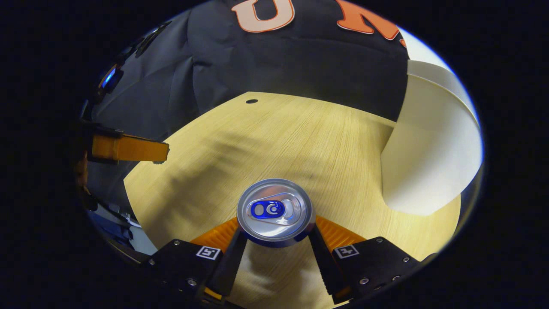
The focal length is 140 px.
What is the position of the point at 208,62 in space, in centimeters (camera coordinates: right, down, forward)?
(-35.0, -57.1, 48.4)

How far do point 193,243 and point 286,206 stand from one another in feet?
0.286

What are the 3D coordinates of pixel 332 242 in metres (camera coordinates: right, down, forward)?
(0.046, 0.076, 0.083)

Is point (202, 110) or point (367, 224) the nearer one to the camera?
point (367, 224)

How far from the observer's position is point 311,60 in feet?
1.215

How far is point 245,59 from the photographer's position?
48.2cm

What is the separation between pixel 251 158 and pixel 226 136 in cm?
14.9

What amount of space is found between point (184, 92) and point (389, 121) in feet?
3.609

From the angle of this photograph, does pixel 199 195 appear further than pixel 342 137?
No

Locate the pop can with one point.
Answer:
[275,212]

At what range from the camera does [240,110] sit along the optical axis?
53.9cm

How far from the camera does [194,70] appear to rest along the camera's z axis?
506mm

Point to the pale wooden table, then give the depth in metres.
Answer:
(300, 141), 0.374 metres

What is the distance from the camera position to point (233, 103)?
0.602m

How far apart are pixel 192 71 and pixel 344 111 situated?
82.8 centimetres

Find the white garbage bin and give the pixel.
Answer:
(429, 149)

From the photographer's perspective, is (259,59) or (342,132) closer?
(342,132)

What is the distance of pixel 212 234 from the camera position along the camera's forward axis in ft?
0.313

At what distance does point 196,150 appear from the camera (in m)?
0.371

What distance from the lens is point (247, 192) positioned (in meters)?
0.122
